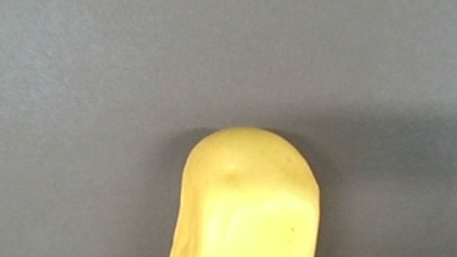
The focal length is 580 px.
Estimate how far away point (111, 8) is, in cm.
24.4
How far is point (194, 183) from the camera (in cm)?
21.7
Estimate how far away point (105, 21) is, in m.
0.245
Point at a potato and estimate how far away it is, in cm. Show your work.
Pixel: (248, 220)
Endpoints: (175, 234), (314, 253)
Size in pixels = √((314 − 175)² + (253 − 234)²) = 140 px
Physical size ≈ 5.3 cm
Distance from the camera = focal length × physical size ÷ size in pixels = 580 × 5.3 ÷ 140 = 22.0 cm
